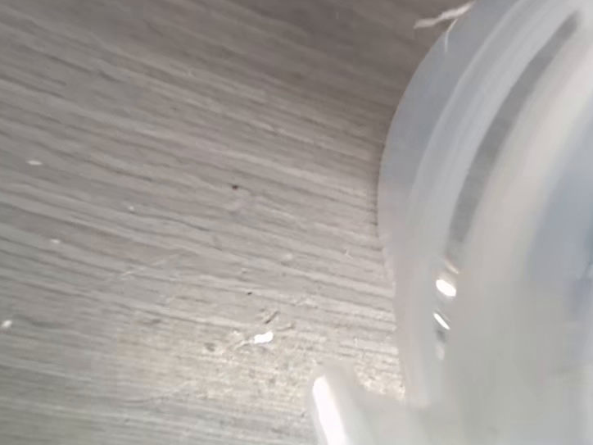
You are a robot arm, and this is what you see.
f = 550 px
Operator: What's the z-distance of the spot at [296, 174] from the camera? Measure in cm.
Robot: 17.6 cm
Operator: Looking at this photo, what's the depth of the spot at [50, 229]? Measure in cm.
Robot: 17.7 cm
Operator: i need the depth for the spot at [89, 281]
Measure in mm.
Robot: 182 mm
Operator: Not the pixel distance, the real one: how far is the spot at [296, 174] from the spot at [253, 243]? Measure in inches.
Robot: 1.0 in
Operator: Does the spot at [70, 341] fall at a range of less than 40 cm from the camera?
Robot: yes
